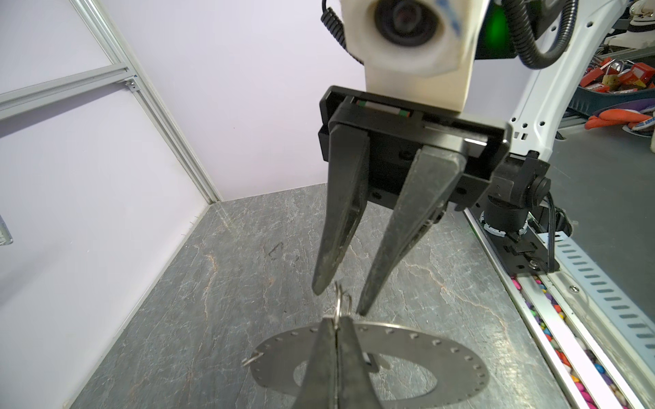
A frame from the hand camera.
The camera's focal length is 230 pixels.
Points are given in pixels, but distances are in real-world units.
Query: Please determine how far apart pixel [146, 276] and pixel [315, 82] are. Roughly is fine.
Result: 615 mm.
Query: What's the distance to pixel [315, 82] from the camera position? Roughly is fine.
Result: 590 mm.
Query: For this image, determine the depth of pixel [129, 169]. Roughly is fine.
Result: 575 mm.
